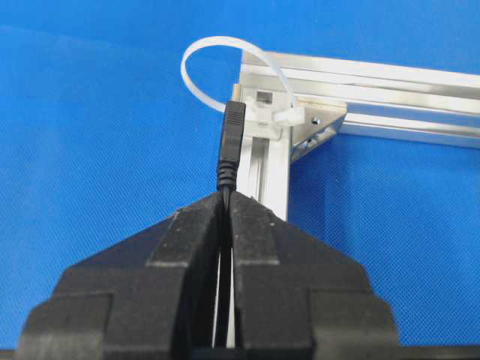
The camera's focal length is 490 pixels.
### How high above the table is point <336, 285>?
Roughly 15.6 cm

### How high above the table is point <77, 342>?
Roughly 16.2 cm

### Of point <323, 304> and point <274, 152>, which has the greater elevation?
Point <323, 304>

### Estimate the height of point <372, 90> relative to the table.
Roughly 3.0 cm

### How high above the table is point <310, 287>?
Roughly 15.6 cm

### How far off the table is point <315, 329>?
Roughly 16.0 cm

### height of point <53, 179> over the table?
Roughly 0.0 cm

